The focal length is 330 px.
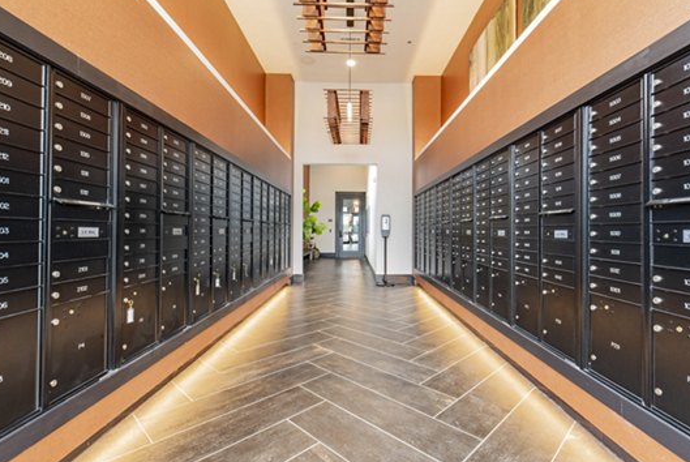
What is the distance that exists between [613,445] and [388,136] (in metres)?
5.81

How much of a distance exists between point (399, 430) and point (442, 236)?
9.54ft

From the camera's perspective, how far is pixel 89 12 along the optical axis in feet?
4.61

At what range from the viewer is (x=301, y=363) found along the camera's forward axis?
240cm

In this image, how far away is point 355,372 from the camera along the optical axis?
88.3 inches

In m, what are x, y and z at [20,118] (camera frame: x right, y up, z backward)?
(-1.07, 0.37, -1.13)

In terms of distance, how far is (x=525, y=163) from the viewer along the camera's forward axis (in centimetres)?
210

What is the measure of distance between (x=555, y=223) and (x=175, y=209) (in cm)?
228

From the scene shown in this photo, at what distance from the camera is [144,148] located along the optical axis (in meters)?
1.81

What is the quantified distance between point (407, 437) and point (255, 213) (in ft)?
9.88

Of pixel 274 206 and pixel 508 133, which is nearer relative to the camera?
pixel 508 133

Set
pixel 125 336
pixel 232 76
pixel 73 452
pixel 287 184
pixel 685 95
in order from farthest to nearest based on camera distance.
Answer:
pixel 287 184, pixel 232 76, pixel 125 336, pixel 73 452, pixel 685 95

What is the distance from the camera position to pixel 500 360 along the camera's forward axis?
2433 millimetres

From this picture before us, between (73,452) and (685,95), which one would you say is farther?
(73,452)

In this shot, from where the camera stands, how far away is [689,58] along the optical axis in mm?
1021

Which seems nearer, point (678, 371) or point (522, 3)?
point (678, 371)

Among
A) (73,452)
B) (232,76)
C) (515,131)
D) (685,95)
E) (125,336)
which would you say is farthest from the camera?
(232,76)

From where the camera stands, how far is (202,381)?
7.04 ft

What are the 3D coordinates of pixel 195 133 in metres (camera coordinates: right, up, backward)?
(-1.05, 0.68, -2.35)

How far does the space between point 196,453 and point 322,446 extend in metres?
0.53

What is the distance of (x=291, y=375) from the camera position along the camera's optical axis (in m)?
2.20

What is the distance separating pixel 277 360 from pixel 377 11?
3501 millimetres

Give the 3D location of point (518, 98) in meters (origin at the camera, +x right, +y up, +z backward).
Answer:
(1.17, 0.89, -2.16)
